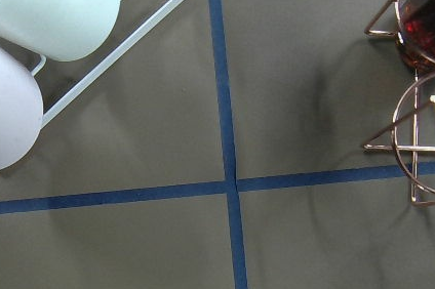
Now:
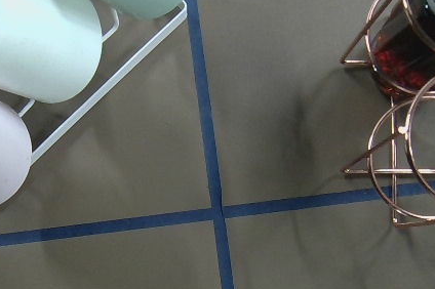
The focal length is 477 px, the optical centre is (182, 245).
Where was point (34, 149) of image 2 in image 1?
[44, 111]
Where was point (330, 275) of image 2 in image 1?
[345, 253]
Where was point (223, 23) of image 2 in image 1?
out of view
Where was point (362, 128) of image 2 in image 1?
[385, 102]
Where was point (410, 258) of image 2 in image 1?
[428, 239]
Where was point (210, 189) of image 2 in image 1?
[225, 160]
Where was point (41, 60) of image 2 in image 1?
[57, 11]
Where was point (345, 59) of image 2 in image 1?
[369, 30]
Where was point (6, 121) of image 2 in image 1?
[19, 76]
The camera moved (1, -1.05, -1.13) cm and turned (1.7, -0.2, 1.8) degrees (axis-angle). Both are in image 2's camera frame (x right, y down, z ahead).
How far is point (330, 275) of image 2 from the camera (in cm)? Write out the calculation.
Same point in image 1: (345, 253)
Lens distortion: small
Corrected for the turn = (345, 253) rotated by (-1.7, 0.2, -1.8) degrees = (347, 262)
Parallax in x = 347 - 330 = 17 px
Pixels from centre = 347 - 182 = 165 px
Depth = (focal length · move right - pixels from centre · move ahead) / parallax = (477 · 1 - 165 · (-1.13)) / 17 = (477 - (-186.45)) / 17 = 663.45 / 17 = 39.0 cm
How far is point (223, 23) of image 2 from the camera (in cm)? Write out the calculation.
Same point in image 1: out of view, so can't triangulate
Depth by eye ≈ 39.2 cm
